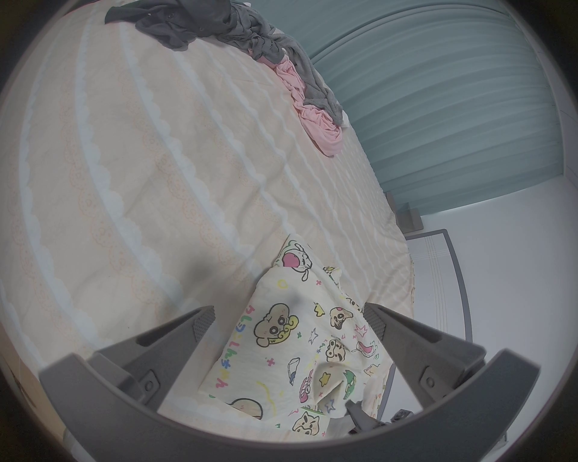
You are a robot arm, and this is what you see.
Q: Report the depth value at pixel [317, 225]. (in centimetres) Roughly is fine. Reply in plain English.
A: That's 28cm.
Q: Between pixel [287, 179] and pixel [214, 193], which is further from where the shot was taken? Reply in plain English.
A: The more distant is pixel [287, 179].
Q: How far is pixel [416, 201] from me, looking through this camera (centimetres)? Roughly is fine. Reply in plain English.
A: Around 131cm.
Q: depth of pixel [303, 162]
(in centimetres) Roughly is fine. Reply in plain English.
A: It's 30cm away.
Q: Give me the range from the camera to pixel [420, 203]. (in centimetres) Roughly is fine. Reply in plain English.
A: It's about 129cm away.
Q: what is distance of pixel [286, 130] to the camera
(in centimetres) Roughly is fine. Reply in plain English.
A: Close to 28cm.
Q: how far pixel [420, 203] from pixel [416, 201]
(in centimetres) Roughly is fine. Reply in plain English.
A: Around 4cm, point to point.
